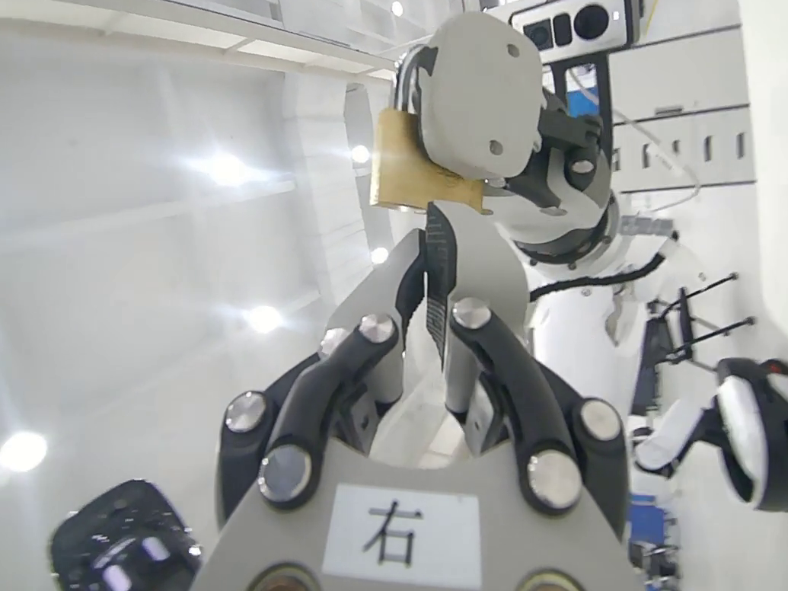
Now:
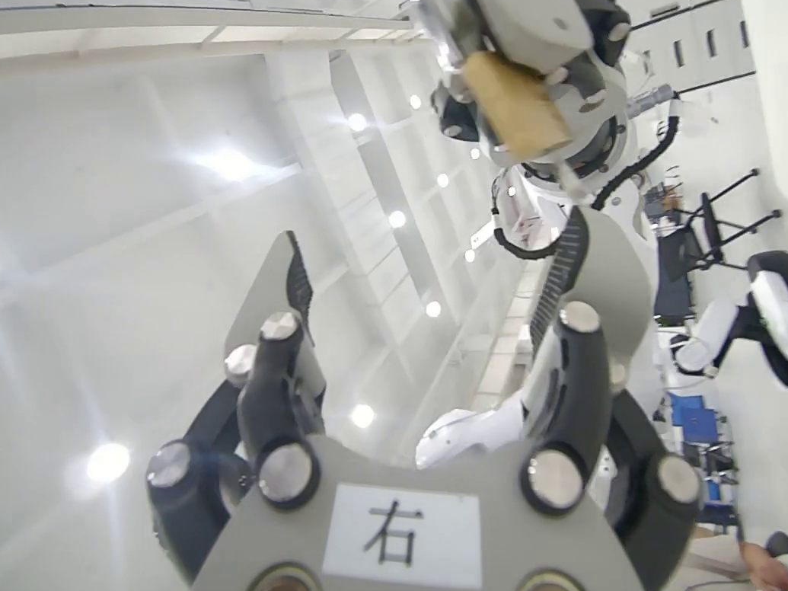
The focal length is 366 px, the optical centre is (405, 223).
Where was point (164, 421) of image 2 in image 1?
[94, 420]
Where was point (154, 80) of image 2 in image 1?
[172, 74]
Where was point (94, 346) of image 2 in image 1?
[40, 325]
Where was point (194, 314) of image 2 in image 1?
[153, 313]
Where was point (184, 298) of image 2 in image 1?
[147, 294]
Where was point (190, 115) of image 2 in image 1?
[199, 114]
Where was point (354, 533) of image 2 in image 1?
on the gripper
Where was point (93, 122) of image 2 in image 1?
[100, 100]
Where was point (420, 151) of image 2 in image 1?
hidden
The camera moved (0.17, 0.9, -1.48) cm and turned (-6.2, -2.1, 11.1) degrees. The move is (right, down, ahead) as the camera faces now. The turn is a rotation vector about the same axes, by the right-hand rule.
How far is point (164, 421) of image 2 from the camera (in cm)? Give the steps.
Match in image 1: (94, 420)
Lens distortion: too large to triangulate
Depth ≈ 259.9 cm
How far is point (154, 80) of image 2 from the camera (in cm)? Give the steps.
Match in image 1: (172, 74)
Lens distortion: too large to triangulate
Depth ≈ 298.8 cm
